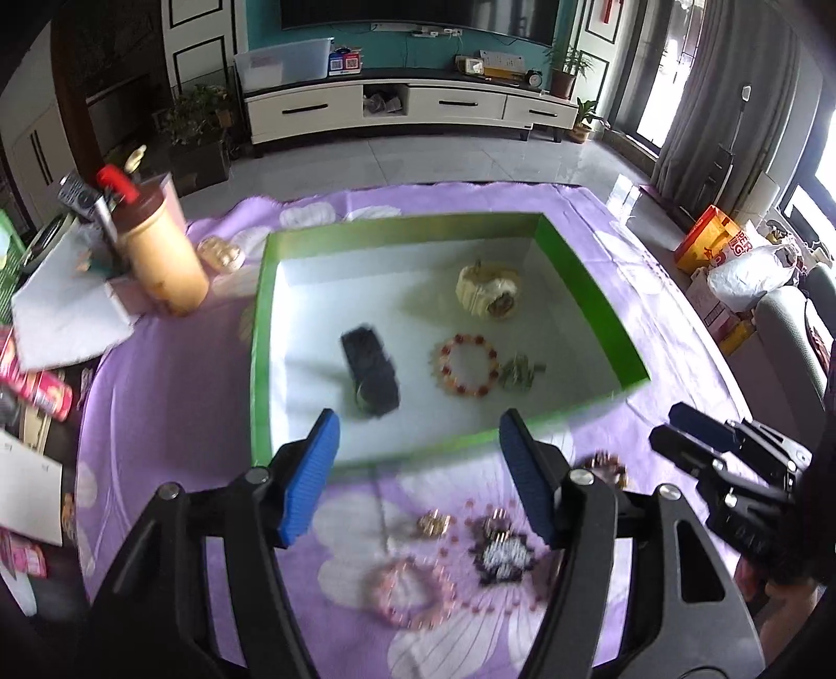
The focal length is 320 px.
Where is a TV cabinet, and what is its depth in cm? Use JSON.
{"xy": [413, 107], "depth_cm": 144.4}
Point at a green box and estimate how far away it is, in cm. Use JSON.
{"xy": [591, 293], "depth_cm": 25.7}
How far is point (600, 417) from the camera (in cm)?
25.6
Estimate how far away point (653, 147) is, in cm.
187.3
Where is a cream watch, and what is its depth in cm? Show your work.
Position in the image: (490, 290)
Edges: (456, 283), (516, 297)
Apparent span = sqrt((516 - 456)**2 + (297 - 283)**2) = 62 px
Real span ~ 5.9 cm
Distance from the camera = focal length * real span / apparent span = 320 * 5.9 / 62 = 30.5 cm
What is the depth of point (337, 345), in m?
0.28
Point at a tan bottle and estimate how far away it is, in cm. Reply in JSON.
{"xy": [162, 256], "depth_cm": 23.1}
